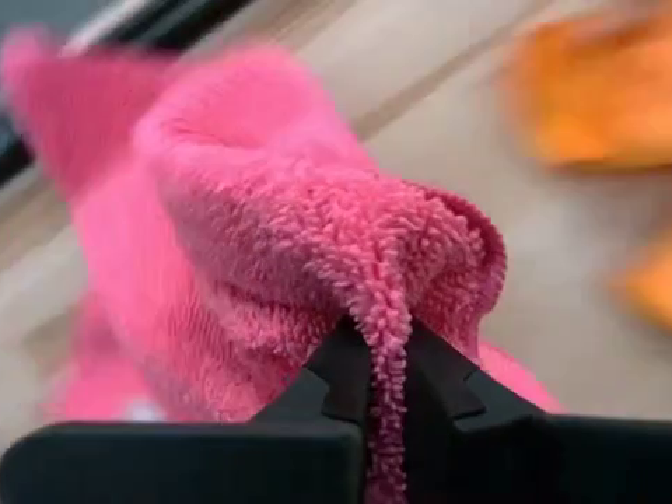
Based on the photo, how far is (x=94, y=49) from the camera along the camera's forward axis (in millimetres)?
234

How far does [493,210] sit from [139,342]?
0.542ft

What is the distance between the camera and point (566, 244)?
8.26 inches

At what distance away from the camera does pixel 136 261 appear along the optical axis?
0.640 ft

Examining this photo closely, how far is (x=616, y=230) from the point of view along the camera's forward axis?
0.682 ft

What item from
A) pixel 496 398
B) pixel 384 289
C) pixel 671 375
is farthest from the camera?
pixel 671 375

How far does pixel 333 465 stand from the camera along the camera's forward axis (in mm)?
35

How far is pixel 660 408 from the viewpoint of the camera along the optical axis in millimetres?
199

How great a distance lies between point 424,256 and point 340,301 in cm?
2.0

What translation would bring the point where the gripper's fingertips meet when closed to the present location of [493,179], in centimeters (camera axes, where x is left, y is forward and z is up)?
(-6.5, 10.7, 5.4)

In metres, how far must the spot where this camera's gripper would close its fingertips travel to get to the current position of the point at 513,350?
0.12

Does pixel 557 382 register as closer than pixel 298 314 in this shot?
No

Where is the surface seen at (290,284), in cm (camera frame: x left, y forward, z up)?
(1.0, 9.9, -0.7)

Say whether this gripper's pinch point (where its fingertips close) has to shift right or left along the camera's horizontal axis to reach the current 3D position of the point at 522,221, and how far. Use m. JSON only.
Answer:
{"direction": "right", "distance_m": 0.078}

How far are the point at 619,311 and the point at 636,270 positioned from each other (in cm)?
2.0

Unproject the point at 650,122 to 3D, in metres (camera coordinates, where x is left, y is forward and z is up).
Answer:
(-0.128, 0.182, 0.053)

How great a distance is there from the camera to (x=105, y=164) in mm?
218

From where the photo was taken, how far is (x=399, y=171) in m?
0.22

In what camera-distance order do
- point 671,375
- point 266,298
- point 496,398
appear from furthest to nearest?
1. point 671,375
2. point 266,298
3. point 496,398

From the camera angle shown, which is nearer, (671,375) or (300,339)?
(300,339)

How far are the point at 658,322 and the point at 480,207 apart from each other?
94 millimetres

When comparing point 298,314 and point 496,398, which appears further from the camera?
point 298,314

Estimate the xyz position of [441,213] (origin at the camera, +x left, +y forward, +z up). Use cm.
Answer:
(-2.2, 9.3, 0.8)

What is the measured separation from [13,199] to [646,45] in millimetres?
313

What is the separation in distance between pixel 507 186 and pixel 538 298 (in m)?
0.06

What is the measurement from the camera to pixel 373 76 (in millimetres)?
227

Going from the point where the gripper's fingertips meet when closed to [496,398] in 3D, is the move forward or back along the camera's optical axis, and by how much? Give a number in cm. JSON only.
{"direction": "back", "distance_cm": 4.4}
